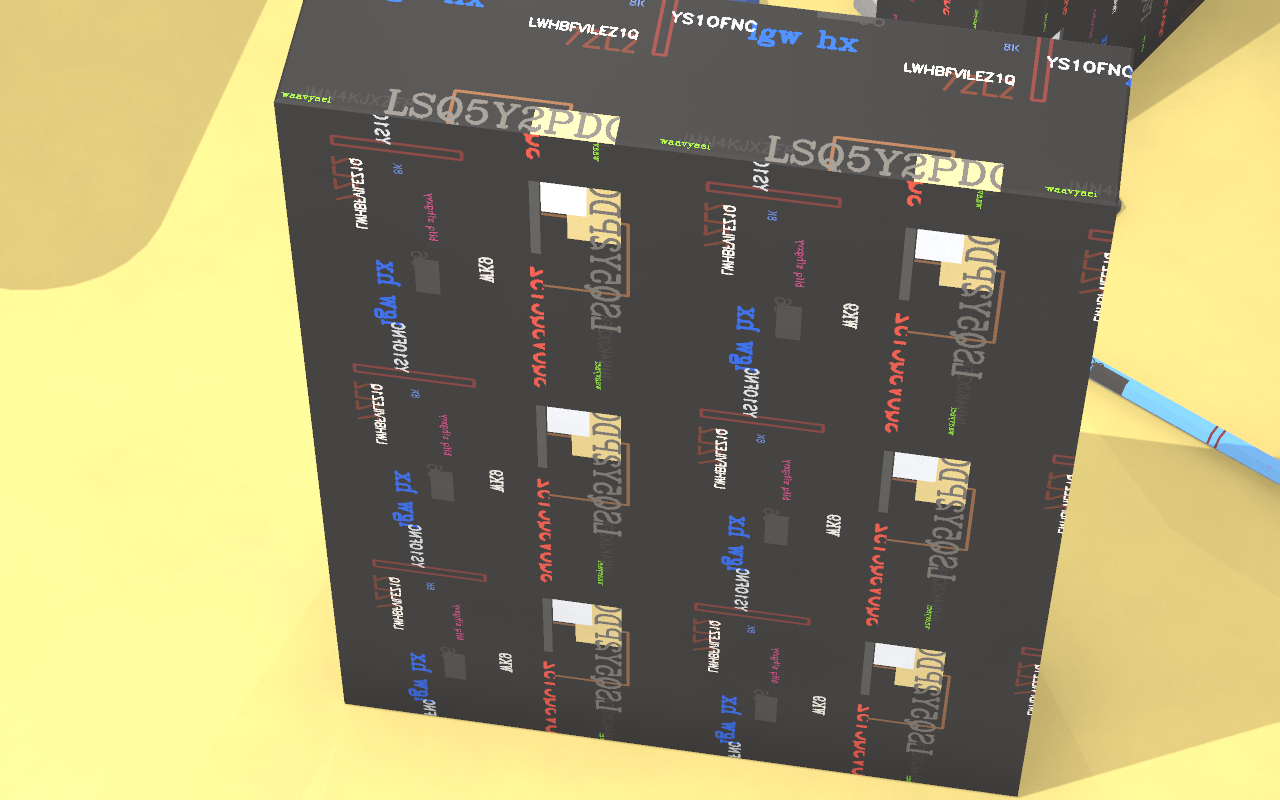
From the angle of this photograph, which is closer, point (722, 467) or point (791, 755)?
point (722, 467)

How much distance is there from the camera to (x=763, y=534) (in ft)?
3.427

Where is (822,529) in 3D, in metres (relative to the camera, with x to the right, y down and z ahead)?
(0.052, 0.037, 1.038)

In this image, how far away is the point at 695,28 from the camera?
0.939 metres

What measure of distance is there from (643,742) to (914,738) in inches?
3.44

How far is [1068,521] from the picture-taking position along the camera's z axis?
120.0 cm

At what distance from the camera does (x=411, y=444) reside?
3.400 ft

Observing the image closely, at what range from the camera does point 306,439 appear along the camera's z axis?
4.000 ft

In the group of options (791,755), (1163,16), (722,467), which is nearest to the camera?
(722,467)

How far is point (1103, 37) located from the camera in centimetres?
127.2

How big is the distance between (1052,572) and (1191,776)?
0.138 m

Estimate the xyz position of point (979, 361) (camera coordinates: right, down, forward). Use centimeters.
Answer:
(8.9, -1.0, 96.4)

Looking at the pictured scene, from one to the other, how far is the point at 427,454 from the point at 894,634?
15.0cm

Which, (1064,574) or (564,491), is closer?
(564,491)

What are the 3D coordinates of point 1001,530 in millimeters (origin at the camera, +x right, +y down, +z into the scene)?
(101, 37, 1024)

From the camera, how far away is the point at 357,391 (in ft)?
3.346

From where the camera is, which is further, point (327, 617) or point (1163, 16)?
point (1163, 16)

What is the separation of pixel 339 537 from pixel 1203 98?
39.8 centimetres

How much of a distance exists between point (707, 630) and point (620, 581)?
3.3cm

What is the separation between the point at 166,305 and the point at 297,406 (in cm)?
6.4

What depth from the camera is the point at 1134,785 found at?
1.141m

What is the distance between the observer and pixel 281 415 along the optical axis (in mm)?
1225

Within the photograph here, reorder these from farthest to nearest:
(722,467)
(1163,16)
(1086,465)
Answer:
(1163,16), (1086,465), (722,467)
